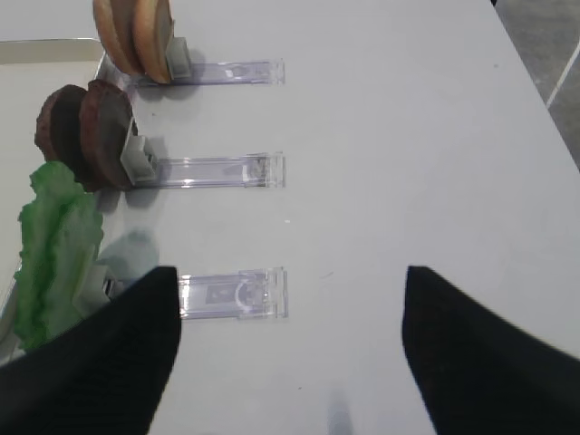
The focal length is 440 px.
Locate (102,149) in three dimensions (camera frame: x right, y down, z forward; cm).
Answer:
(-13.3, -3.9, 31.3)

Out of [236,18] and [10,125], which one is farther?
[236,18]

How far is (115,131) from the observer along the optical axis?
0.333 m

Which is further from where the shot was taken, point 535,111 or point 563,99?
point 563,99

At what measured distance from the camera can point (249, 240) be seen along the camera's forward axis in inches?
13.79

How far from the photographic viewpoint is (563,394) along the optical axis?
6.2 cm

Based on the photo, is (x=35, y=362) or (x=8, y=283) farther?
(x=8, y=283)

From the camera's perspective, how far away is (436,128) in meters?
0.434

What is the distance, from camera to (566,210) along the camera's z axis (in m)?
0.377

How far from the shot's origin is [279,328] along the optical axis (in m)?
0.307

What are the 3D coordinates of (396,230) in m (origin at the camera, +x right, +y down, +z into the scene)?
(0.084, 0.022, 0.359)

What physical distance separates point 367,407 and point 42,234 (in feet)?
0.704

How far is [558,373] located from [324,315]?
24.9 cm

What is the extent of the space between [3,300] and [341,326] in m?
0.228

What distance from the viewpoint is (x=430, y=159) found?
410 mm

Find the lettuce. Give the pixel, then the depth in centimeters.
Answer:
(59, 250), 23.4 centimeters

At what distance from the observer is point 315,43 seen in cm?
51.3

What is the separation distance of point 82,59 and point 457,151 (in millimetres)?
397
